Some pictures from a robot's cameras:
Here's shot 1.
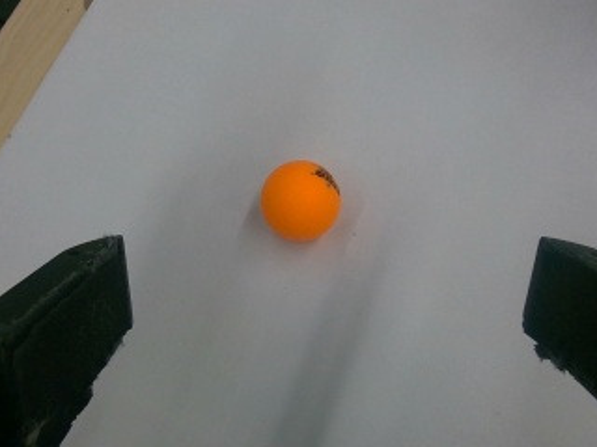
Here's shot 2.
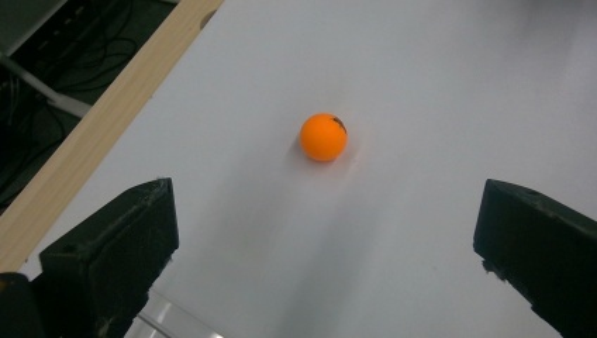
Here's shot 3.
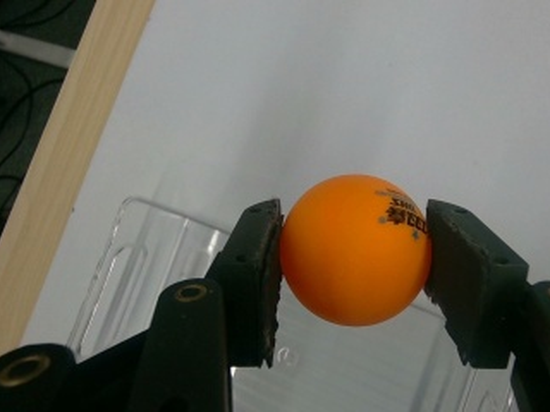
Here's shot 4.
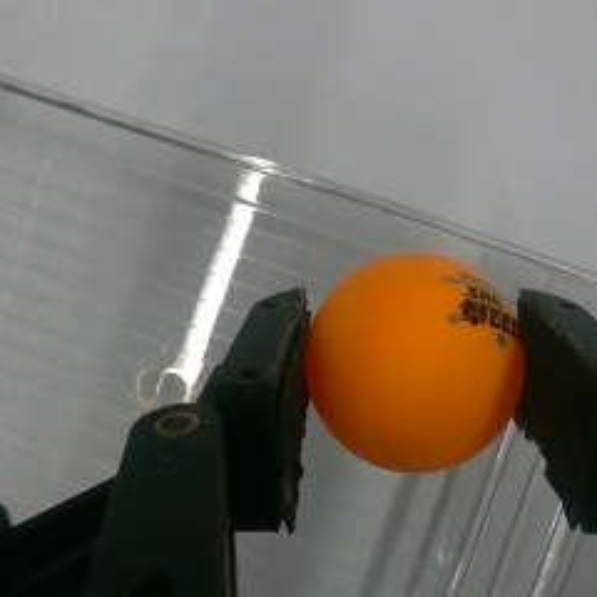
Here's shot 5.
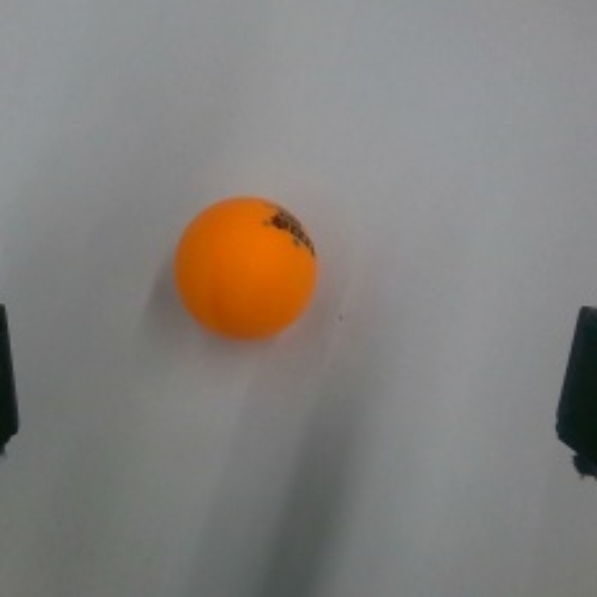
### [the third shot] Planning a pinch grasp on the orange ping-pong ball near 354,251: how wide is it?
~3.4 cm

